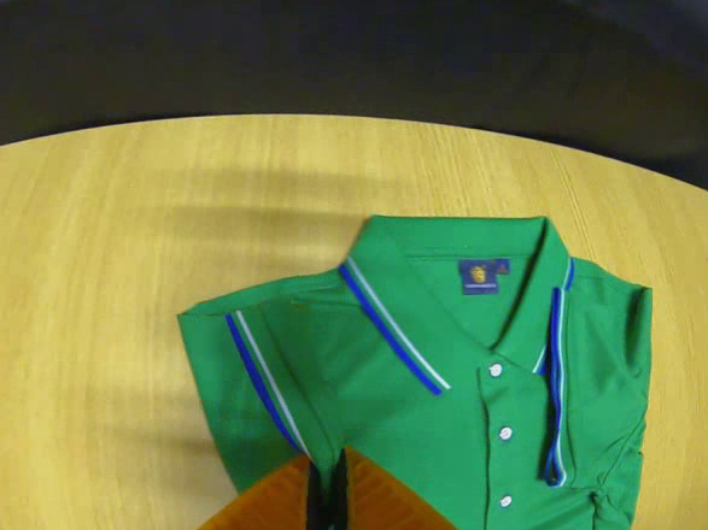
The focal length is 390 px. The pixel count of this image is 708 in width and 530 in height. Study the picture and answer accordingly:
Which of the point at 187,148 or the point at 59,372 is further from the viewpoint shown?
the point at 187,148

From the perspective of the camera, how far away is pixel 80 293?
25.4 centimetres

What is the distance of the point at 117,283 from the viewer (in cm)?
26.2

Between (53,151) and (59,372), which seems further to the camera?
(53,151)

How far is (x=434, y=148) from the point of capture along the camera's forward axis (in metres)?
0.361

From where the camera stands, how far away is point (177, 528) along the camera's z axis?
19.7cm

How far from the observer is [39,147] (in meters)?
0.299

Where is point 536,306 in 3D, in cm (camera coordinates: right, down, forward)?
(15.2, 3.6, 29.5)

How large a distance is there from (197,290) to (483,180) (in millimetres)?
282

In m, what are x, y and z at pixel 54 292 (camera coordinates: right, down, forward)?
(-0.248, 0.019, 0.249)

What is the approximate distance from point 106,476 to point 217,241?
22.9 centimetres

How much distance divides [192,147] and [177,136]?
0.025m

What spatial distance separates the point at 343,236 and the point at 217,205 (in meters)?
0.108

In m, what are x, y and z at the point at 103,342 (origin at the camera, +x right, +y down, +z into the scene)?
(-0.190, 0.063, 0.242)

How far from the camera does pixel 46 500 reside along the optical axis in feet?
0.573

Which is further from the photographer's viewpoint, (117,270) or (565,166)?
(565,166)

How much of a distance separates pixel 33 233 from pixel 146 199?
12.3 cm

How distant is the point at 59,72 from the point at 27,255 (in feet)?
0.621

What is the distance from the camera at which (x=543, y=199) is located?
1.187 feet

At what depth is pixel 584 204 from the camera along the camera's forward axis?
37.3cm

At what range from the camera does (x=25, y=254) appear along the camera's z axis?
0.255 metres
